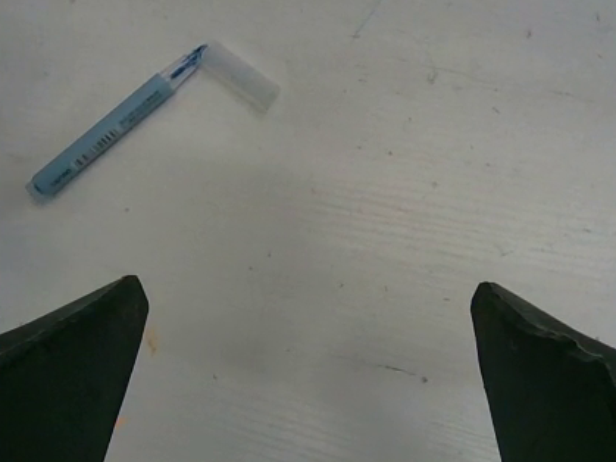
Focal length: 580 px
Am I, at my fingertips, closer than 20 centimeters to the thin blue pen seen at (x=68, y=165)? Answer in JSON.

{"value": true}

